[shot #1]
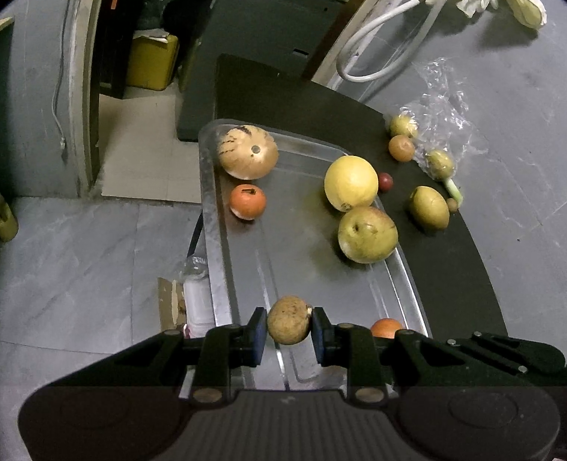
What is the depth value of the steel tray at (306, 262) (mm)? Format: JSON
{"value_mm": 235}

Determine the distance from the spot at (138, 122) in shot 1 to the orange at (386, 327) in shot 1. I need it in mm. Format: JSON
{"value_mm": 1475}

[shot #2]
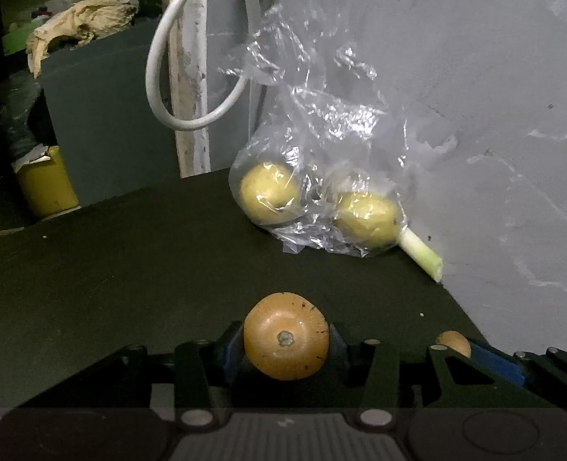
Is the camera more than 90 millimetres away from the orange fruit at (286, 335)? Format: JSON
{"value": true}

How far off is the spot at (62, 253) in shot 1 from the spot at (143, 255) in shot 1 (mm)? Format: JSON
{"value_mm": 325}

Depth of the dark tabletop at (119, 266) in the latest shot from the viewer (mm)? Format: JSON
{"value_mm": 256}

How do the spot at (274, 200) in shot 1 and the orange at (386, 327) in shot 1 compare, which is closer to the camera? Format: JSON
{"value": "orange at (386, 327) in shot 1"}

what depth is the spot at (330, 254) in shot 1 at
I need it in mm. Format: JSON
{"value_mm": 252}

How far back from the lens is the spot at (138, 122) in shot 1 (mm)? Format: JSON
{"value_mm": 1221}

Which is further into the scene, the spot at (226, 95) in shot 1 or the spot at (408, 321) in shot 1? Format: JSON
{"value": "spot at (226, 95) in shot 1"}

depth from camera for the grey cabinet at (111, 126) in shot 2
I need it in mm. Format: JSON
{"value_mm": 809}

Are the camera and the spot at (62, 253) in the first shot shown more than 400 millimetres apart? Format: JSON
{"value": true}

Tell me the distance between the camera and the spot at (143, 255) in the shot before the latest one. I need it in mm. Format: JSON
{"value_mm": 910}

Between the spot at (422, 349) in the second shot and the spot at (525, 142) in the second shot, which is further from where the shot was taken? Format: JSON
{"value": "spot at (422, 349) in the second shot"}

